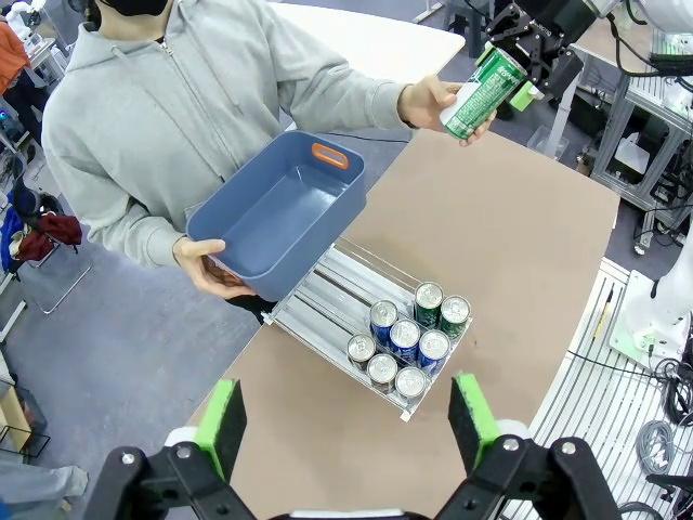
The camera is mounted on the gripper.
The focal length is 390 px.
(1) Estimate the true distance between the dispenser near [327, 274] and the point at [237, 290]. [centimeters] Just the number.
Solution: 30.1
(2) What is the direct line distance between the point at [413, 230] and the point at [269, 483]? [centimeters] Just the number.
Solution: 64.6
(3) does the dispenser near [327, 274] exceed 41 cm in distance from the camera
Solution: Yep.
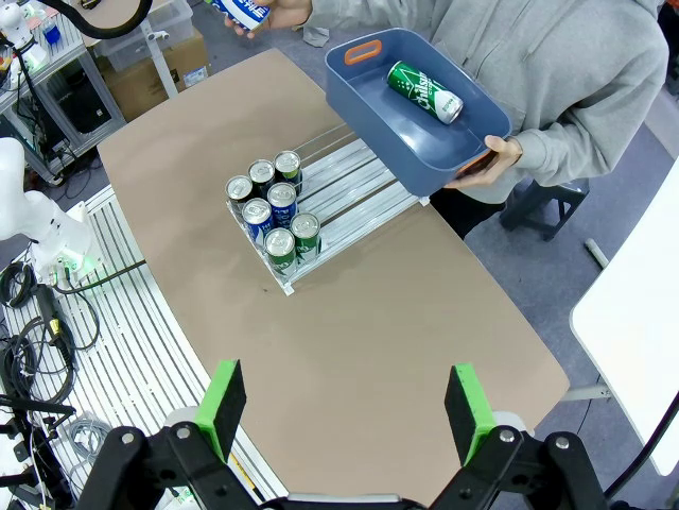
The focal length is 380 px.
(4) Estimate the true distance between the bench near [424, 318] and the green can near [423, 91]. [centimeters] Just the number.
Solution: 43.1
(5) What is the direct line distance between the dispenser near [350, 181] and the point at [24, 133]? [centimeters] Just the number.
Solution: 214.1
(6) does the point at [657, 139] exceed 90 cm in distance from the camera
Solution: Yep.
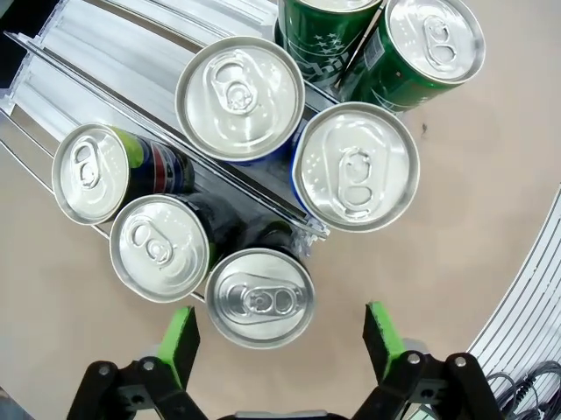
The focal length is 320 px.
(7) Estimate the true distance between the dark can near [259, 297] and the point at [237, 192]. [centimeters] Just the number.
Solution: 13.1
(8) What is the direct line distance between the point at [477, 14] and the point at [501, 322]? [centimeters] Just the number.
Solution: 47.0
(9) does the dark can near [259, 297] exceed 10 cm in distance from the camera
Solution: Yep.
